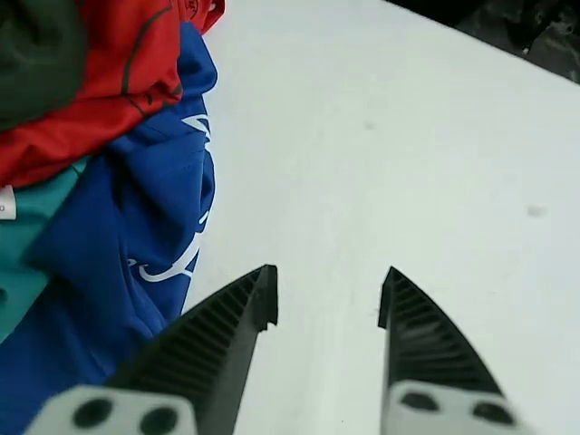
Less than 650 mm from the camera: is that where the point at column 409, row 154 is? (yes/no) yes
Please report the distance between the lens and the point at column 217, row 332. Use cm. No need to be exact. 10 cm
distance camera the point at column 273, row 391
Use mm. 245 mm
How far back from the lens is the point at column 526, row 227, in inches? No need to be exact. 14 in
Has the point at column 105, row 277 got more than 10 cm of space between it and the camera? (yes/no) yes
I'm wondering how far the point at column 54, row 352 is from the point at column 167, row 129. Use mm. 133 mm
